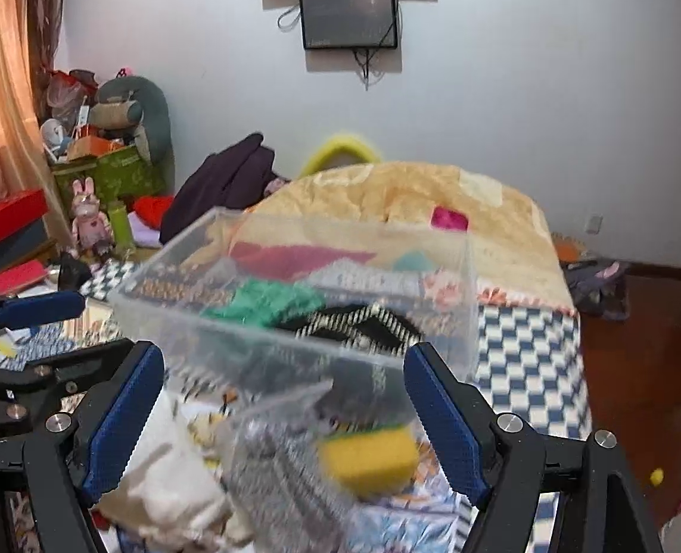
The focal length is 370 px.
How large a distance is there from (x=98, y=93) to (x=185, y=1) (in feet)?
2.32

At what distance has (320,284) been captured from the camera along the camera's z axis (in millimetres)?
374

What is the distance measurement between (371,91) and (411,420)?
1.51 meters

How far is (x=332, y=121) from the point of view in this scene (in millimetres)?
1543

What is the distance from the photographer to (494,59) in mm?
1265

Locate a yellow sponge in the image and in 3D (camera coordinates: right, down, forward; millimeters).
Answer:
[370, 456], at (19, 96, 181)

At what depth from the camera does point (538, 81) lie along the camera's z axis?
1.27m

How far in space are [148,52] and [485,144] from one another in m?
1.72

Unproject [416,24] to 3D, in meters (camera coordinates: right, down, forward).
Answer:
(0.360, -1.028, 1.253)

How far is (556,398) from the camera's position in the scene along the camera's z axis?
9.47 inches

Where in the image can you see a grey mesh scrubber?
[286,480]

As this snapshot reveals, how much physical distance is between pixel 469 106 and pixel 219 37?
117.8 centimetres

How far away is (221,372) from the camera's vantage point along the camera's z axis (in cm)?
25.0

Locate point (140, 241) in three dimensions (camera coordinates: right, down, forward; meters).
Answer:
(-0.642, -0.110, 1.061)

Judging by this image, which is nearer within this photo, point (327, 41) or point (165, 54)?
point (327, 41)

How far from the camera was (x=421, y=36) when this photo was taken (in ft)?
4.19

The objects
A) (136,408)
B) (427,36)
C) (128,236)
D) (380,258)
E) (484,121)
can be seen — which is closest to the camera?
(136,408)

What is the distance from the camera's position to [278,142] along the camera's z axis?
163.4 centimetres

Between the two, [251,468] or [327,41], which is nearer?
[251,468]
